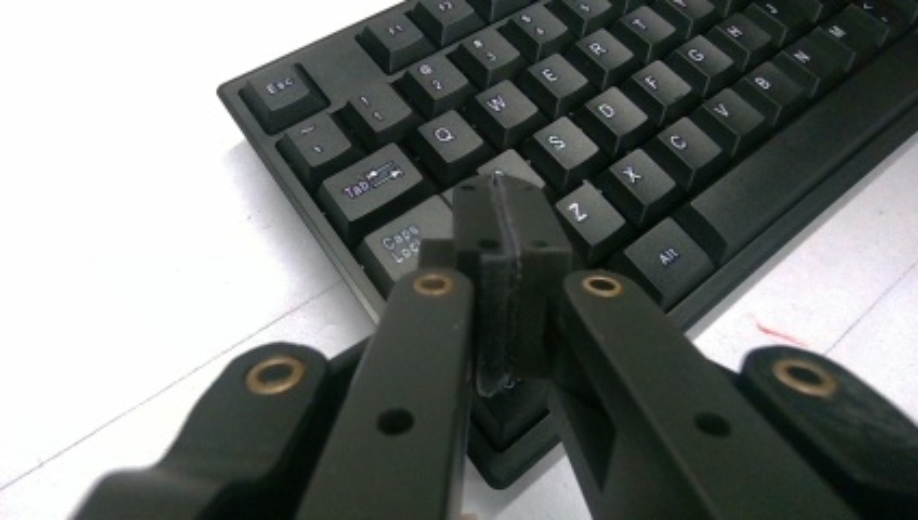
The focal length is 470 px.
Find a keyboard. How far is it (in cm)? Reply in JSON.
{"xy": [693, 118], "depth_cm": 13.2}
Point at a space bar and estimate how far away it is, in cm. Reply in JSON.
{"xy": [761, 189], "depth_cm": 12.2}
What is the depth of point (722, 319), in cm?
12.5
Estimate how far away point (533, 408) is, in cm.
9.7
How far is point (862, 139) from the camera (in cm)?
13.3
